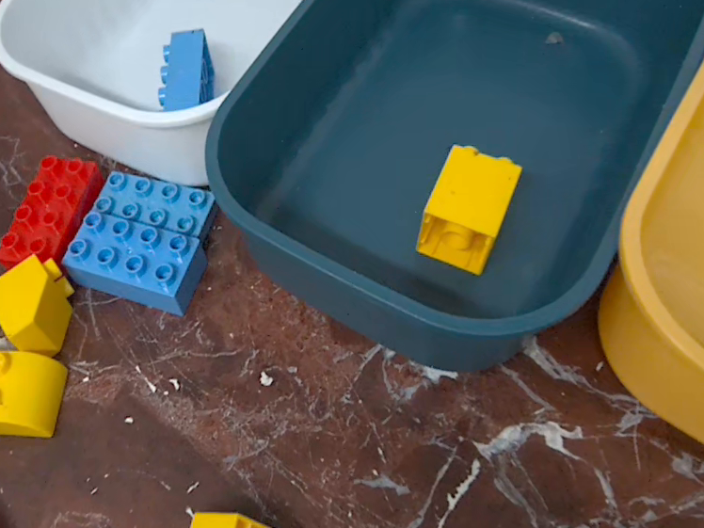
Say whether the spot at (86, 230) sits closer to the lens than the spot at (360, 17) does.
Yes

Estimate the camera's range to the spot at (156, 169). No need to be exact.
33 cm

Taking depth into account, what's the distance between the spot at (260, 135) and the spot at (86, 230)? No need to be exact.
10 cm

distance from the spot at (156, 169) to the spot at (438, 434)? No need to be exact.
19 cm

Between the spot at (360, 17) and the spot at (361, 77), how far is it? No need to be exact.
3 cm

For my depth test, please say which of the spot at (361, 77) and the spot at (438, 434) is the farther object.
The spot at (361, 77)

